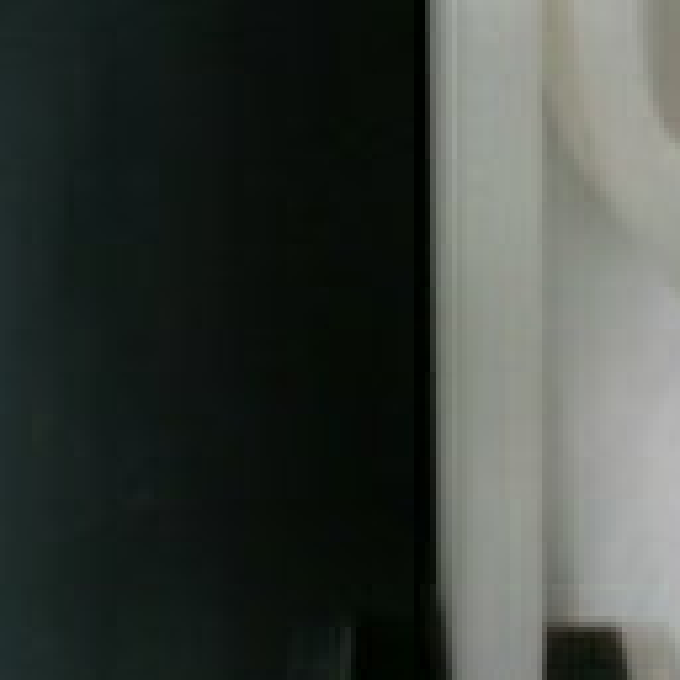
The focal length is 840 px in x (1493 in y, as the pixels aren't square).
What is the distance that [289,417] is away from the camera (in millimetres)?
97

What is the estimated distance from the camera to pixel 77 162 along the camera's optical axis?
96mm

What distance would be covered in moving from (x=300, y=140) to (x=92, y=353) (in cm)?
2.8

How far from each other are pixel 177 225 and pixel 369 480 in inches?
1.10

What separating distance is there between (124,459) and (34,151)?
0.023 meters

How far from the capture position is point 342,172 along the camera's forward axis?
92 millimetres

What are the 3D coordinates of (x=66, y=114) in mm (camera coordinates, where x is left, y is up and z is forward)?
(30, 14, 95)

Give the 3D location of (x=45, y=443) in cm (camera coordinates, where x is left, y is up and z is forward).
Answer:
(3.4, -0.7, 10.3)

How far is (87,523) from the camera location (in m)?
0.100

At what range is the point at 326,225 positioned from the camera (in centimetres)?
9.3

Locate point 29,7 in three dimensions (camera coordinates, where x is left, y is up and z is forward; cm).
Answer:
(3.3, 2.0, 9.3)

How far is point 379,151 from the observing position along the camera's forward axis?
9.3 cm

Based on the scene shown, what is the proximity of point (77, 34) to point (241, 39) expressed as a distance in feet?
0.057

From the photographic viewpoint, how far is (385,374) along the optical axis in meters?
0.099

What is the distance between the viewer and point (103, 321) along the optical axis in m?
0.097

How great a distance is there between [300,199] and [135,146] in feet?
0.059

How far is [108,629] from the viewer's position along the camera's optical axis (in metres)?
0.101

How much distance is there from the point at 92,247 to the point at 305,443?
2.7cm
